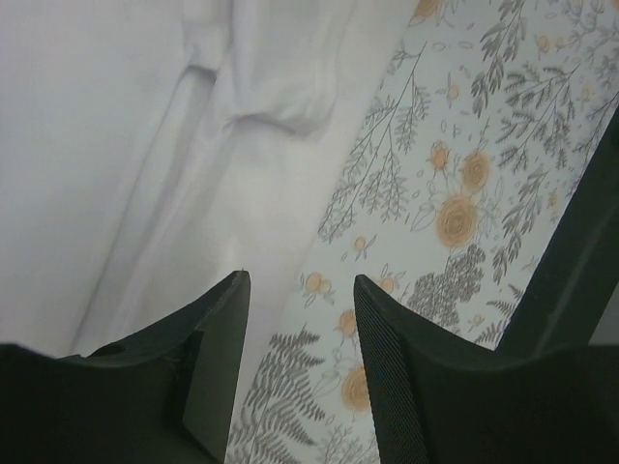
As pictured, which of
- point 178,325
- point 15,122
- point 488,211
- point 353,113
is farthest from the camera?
point 488,211

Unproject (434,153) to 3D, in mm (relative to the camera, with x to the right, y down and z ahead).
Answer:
(98, -61, 279)

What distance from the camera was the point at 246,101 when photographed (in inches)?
7.64

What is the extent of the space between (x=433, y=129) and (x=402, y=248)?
0.09 metres

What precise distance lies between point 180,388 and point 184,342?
1.1 cm

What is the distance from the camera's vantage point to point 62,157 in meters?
0.19

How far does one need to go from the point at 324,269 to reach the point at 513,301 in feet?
0.64

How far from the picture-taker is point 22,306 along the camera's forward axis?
7.75 inches

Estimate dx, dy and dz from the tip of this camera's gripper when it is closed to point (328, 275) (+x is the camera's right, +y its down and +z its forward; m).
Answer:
(0.020, 0.010, 0.113)

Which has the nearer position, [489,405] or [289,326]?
[489,405]

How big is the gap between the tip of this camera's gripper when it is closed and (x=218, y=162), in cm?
10.6

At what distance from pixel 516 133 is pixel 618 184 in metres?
0.15

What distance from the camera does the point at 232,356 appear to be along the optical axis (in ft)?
0.39

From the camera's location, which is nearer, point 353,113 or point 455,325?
point 353,113

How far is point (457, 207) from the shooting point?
0.971ft

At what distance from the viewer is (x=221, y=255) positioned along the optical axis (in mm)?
232

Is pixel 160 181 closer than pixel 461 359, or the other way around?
pixel 461 359

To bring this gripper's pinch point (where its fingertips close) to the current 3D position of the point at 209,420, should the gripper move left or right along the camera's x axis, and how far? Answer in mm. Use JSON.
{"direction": "left", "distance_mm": 21}

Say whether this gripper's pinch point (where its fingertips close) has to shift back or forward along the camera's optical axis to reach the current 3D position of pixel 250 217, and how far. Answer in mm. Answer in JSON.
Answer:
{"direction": "forward", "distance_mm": 86}

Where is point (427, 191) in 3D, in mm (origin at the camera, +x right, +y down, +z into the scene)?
(93, -32, 282)

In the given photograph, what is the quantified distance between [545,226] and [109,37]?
14.22 inches

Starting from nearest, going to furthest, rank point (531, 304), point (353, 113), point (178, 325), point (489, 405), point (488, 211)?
point (489, 405)
point (178, 325)
point (353, 113)
point (488, 211)
point (531, 304)

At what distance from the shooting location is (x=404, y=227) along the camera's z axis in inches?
11.02

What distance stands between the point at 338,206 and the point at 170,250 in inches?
4.39

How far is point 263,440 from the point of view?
265 mm

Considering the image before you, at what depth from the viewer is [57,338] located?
8.09 inches

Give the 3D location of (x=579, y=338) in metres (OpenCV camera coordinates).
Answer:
(0.285, 0.106, 0.384)
